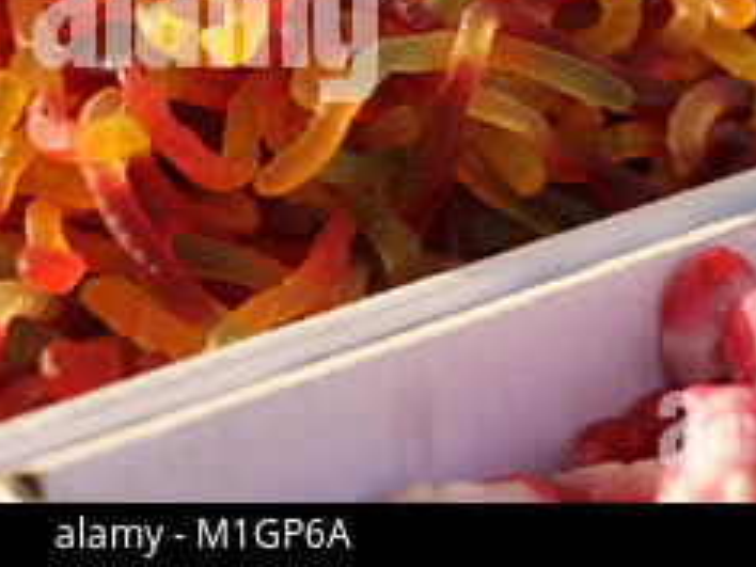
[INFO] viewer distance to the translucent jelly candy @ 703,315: 72.0 centimetres.
